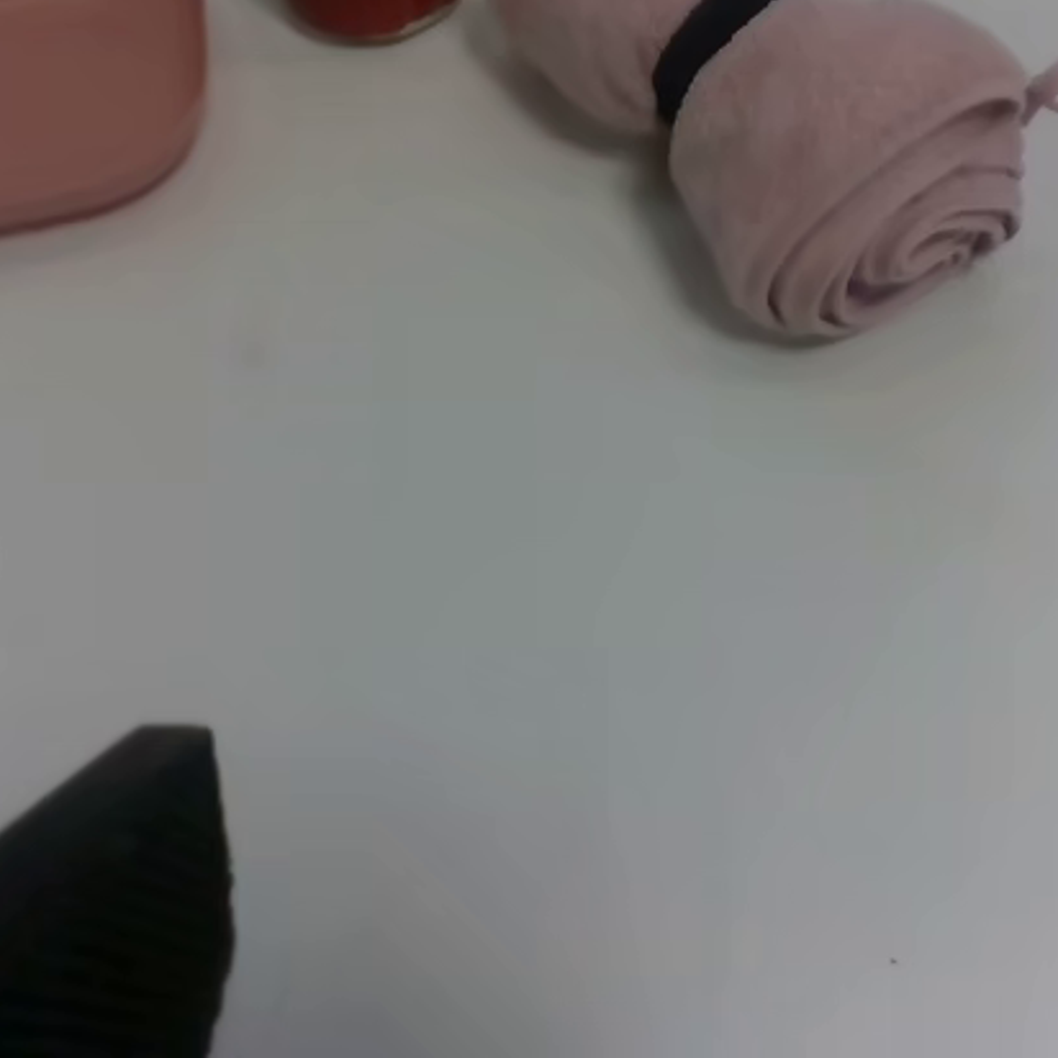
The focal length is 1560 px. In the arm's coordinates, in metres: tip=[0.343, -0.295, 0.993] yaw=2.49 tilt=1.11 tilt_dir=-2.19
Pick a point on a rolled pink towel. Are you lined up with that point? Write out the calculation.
Rolled pink towel: pixel (776, 109)
Where the gripper would land if lowered vertically: below the image
Error right in the image ≈ 0.016 m
Error up in the image ≈ 0.268 m
Image right, in the arm's axes = (cos(yaw), sin(yaw)) = (cos(2.49), sin(2.49)) = (-0.795, 0.606)
Image up, in the arm's axes = (-sin(yaw), cos(yaw)) = (-0.606, -0.795)
Move = error right × image right + error up × image up = 0.016 × (-0.795, 0.606) + 0.268 × (-0.606, -0.795) = (-0.175, -0.203) m
Goal = tip + move = (0.343, -0.295) + (-0.175, -0.203) = (0.168, -0.498) m
Distance to move = √((-0.175)² + (-0.203)²) = 0.268 m
Lined up (within 0.02 m)? 0.268 ≥ 0.02, so no
